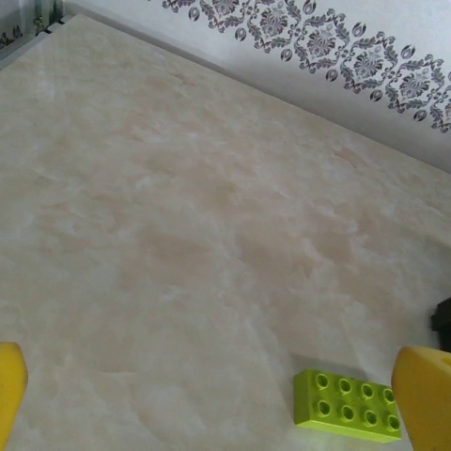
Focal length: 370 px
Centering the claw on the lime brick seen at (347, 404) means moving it 8.6 cm to the right and 12.5 cm down.
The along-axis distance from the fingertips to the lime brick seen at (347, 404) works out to 8.8 cm.
